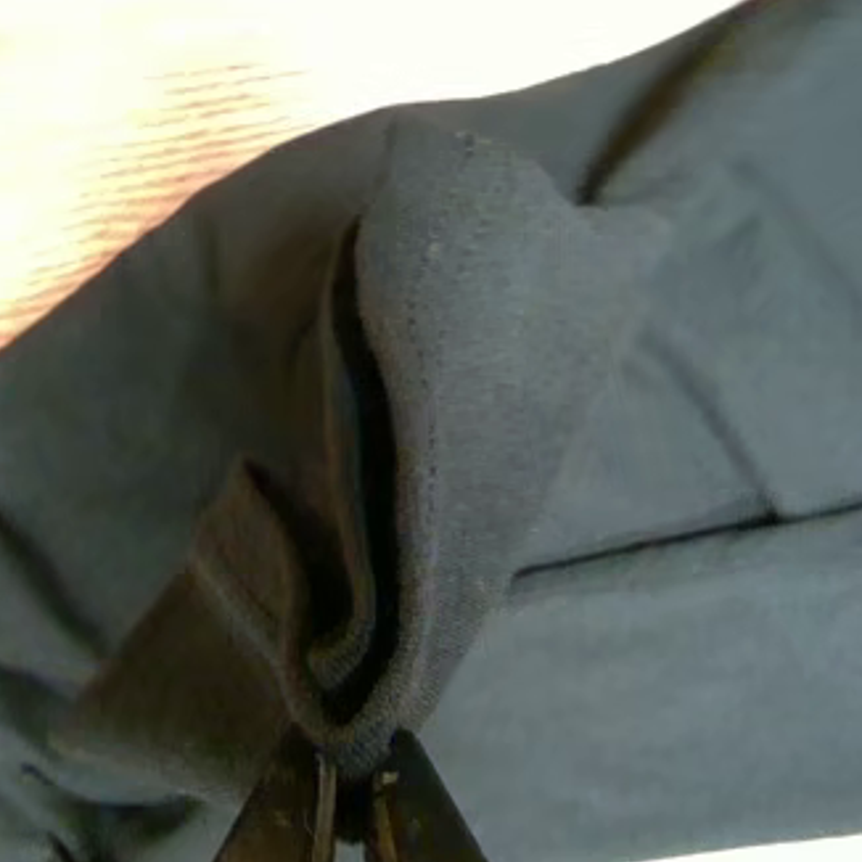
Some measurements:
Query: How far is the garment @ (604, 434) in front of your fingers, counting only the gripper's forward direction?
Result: About 177 millimetres
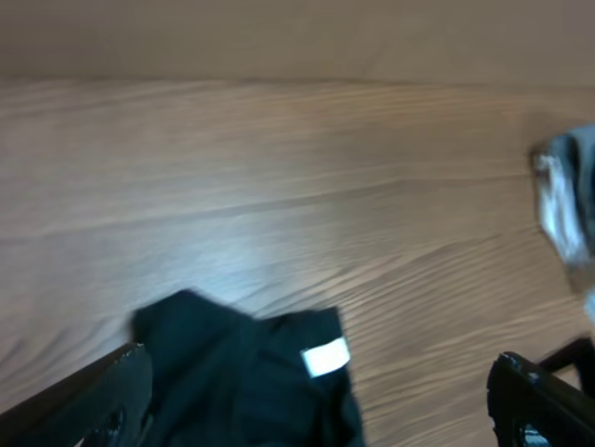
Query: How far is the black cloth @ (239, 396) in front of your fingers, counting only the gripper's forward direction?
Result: About 190 millimetres
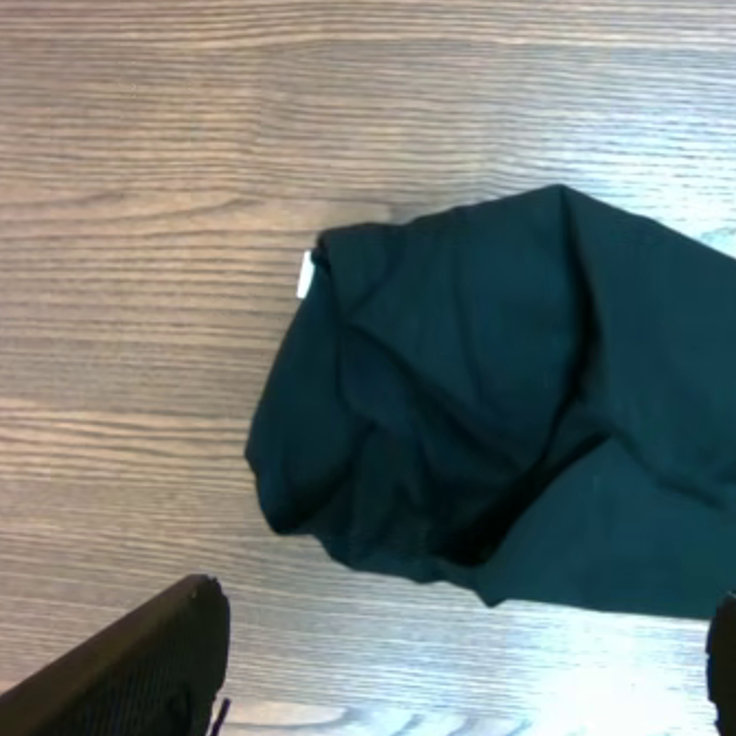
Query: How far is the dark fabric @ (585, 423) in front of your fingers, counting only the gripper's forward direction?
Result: About 250 millimetres
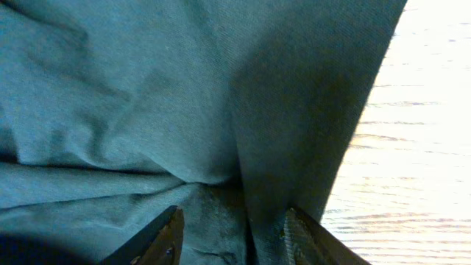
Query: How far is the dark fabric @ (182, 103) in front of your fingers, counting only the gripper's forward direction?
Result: About 50 millimetres
